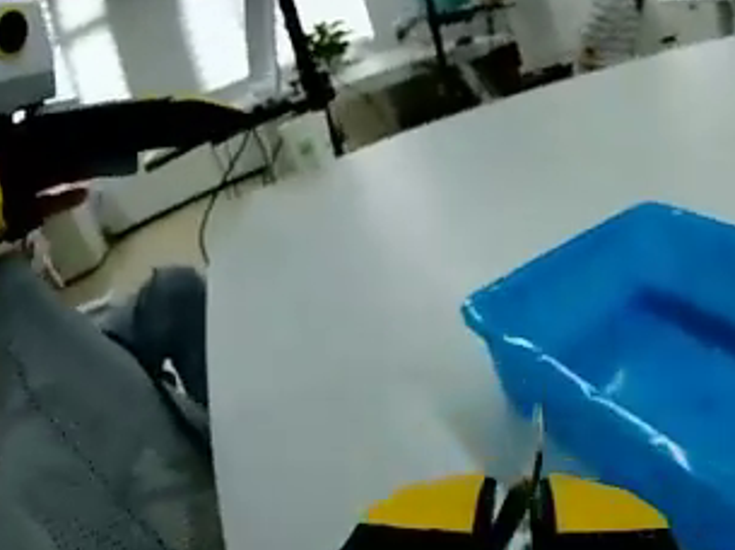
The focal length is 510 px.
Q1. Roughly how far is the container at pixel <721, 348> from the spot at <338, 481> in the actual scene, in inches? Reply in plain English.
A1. The container at pixel <721, 348> and the spot at <338, 481> are 7.3 inches apart.

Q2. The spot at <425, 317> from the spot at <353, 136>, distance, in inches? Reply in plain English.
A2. As the crow flies, the spot at <425, 317> to the spot at <353, 136> is 132.2 inches.

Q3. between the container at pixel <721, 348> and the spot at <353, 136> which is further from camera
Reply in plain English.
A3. Comparing the spot at <353, 136> and the container at pixel <721, 348>, the more distant object is the spot at <353, 136>.

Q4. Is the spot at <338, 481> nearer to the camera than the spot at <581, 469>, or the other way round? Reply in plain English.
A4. Of the spot at <581, 469> and the spot at <338, 481>, the shallower in depth is the spot at <581, 469>.

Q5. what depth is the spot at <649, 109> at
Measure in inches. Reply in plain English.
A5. The distance from the camera to the spot at <649, 109> is 20.8 inches.

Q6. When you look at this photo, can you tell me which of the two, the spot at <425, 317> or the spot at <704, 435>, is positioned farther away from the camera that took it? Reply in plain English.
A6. Looking at the spot at <425, 317> and the spot at <704, 435>, the one further back is the spot at <425, 317>.

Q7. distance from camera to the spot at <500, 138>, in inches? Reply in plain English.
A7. Along the camera's viewing axis, the spot at <500, 138> is 23.4 inches out.

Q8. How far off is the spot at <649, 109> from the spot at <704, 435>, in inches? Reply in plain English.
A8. Straight-line distance, the spot at <704, 435> to the spot at <649, 109>: 19.9 inches.

